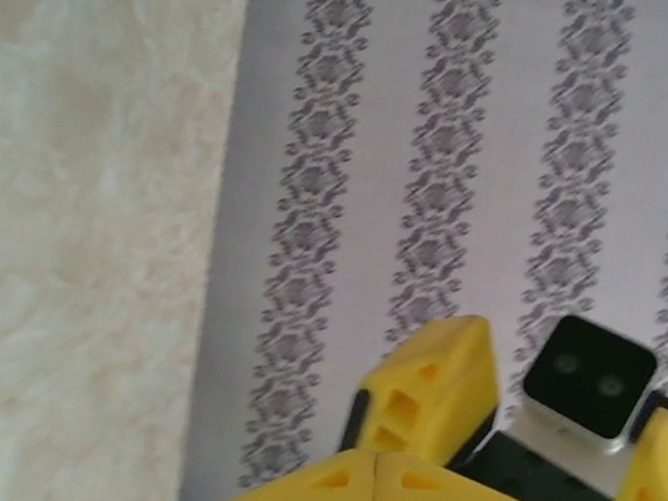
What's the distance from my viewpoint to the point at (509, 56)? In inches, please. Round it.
It's roughly 23 in from the lens.
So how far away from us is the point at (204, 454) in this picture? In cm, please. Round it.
About 62 cm from the camera.
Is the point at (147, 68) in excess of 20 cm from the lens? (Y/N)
Y
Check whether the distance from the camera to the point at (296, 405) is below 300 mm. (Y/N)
N
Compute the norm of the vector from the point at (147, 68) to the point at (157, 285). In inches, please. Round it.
About 6 in, straight-line.
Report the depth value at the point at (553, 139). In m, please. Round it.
Looks like 0.58 m.
